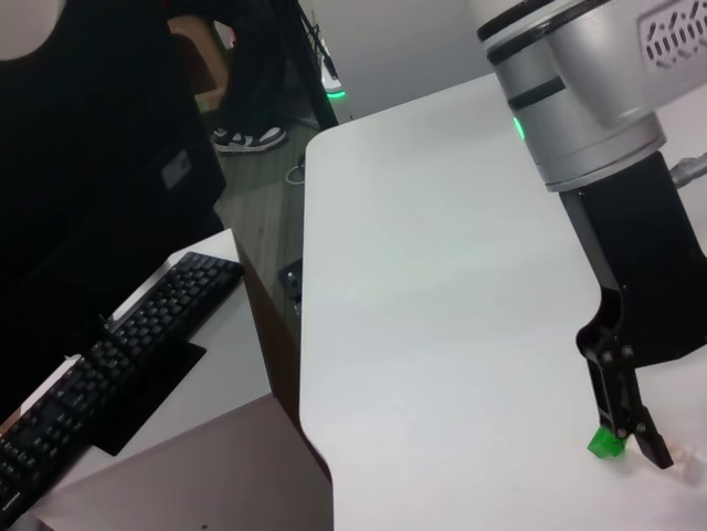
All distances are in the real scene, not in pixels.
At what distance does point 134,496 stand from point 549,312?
0.590m

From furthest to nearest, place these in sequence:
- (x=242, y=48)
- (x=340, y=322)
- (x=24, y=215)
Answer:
1. (x=242, y=48)
2. (x=24, y=215)
3. (x=340, y=322)

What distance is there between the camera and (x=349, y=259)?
0.568m

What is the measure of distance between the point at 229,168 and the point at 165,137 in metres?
1.489

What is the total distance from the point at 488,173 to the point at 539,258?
12.0 cm

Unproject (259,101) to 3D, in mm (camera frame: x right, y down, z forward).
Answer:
(-349, -583, 2327)

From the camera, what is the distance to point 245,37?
219.5 cm

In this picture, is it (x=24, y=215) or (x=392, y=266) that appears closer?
(x=392, y=266)

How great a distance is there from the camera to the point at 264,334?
89.8 cm

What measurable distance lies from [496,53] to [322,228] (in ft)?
1.185

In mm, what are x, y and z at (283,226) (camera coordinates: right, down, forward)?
(-220, -124, 1916)

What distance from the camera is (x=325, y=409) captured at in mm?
465

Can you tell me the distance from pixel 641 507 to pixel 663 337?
0.115 metres

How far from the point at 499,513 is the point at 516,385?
8.5 cm

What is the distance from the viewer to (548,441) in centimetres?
39.4

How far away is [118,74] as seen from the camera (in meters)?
0.711

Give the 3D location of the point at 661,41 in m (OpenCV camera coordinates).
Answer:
(0.108, -0.082, 0.243)

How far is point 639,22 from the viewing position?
0.787 ft

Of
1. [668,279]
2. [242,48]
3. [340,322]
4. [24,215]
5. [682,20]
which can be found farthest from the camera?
[242,48]

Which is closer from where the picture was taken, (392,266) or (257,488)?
(392,266)

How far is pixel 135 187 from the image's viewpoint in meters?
0.777

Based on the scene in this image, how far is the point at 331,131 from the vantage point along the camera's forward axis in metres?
0.729

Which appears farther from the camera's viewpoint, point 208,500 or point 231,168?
point 231,168
